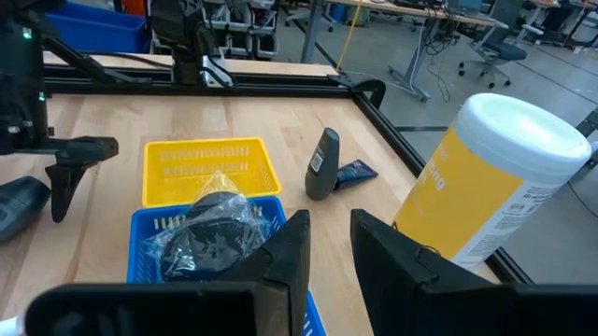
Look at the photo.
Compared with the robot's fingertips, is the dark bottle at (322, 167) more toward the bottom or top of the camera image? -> Top.
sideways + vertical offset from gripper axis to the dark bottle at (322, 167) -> Right 0.019 m, then down 0.081 m.
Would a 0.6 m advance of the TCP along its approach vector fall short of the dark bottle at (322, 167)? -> No.
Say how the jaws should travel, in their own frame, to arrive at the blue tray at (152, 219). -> Left 0.160 m, then down 0.098 m, then forward 0.172 m.
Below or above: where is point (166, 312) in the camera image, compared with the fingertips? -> Below.
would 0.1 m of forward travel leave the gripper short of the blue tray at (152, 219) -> Yes.
